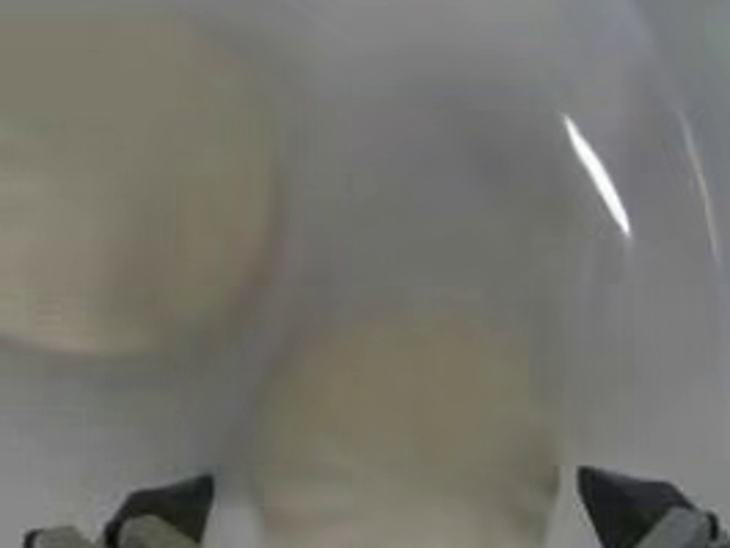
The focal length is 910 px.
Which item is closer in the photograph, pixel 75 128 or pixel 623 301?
pixel 75 128

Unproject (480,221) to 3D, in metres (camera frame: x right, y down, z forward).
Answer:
(0.030, -0.014, 0.241)

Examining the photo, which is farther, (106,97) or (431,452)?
(431,452)

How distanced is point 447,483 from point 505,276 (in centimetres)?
5.9

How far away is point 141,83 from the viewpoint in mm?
215

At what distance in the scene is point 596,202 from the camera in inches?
9.60

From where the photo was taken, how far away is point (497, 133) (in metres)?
0.238

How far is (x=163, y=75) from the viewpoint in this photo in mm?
216

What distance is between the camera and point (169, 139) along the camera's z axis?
217 mm

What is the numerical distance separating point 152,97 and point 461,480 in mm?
130

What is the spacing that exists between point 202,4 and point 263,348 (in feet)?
0.277

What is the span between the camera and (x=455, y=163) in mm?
238

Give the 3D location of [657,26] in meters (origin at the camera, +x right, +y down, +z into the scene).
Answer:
(0.083, -0.070, 0.258)

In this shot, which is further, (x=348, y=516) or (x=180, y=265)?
(x=348, y=516)

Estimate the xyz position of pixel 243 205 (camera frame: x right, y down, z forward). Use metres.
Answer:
(-0.030, -0.017, 0.223)

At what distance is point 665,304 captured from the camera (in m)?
0.251

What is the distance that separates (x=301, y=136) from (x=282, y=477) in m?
0.087

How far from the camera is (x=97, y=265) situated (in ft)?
0.697

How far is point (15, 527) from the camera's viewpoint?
21.1 centimetres

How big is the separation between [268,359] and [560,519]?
0.095 meters

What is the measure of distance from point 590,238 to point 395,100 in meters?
0.065
